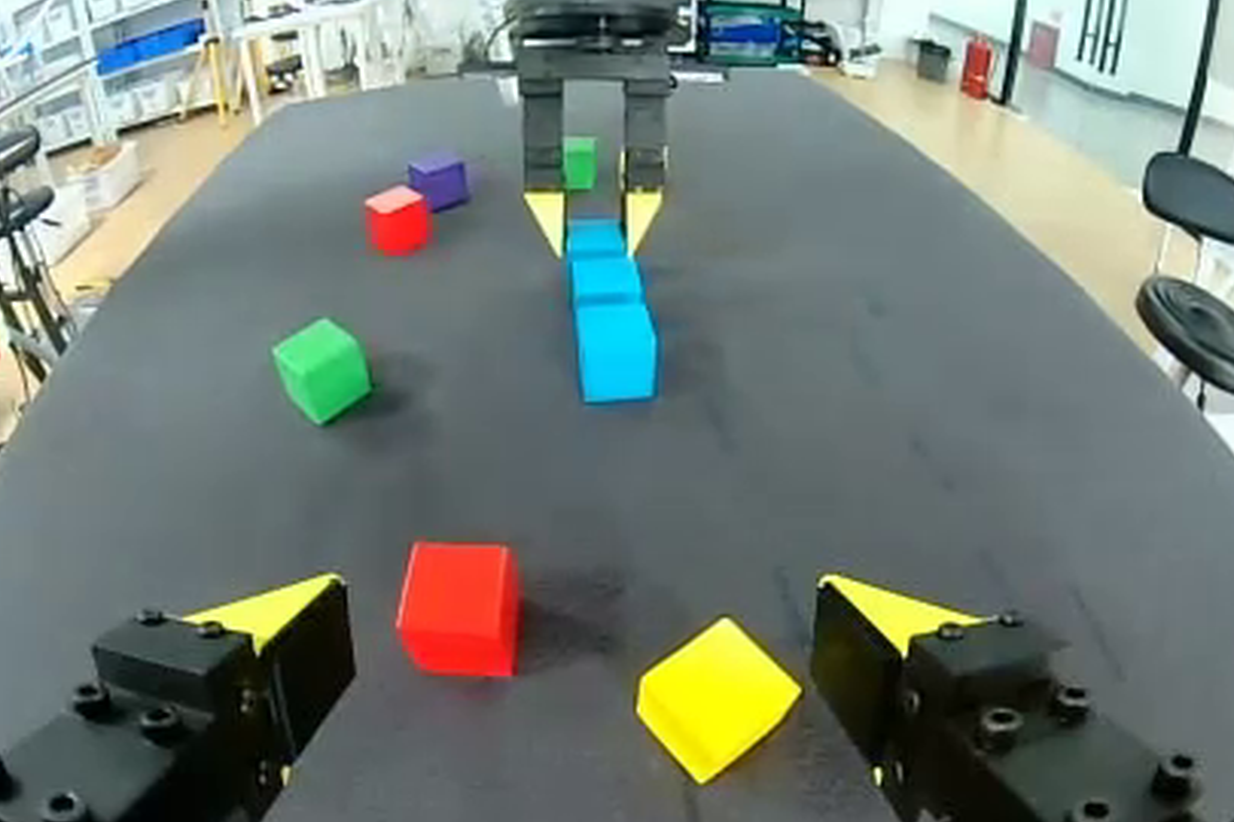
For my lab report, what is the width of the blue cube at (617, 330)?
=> 31 millimetres or so.
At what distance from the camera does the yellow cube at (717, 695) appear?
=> I'd estimate 144 millimetres.
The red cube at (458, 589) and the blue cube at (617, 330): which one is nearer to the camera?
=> Closer: the red cube
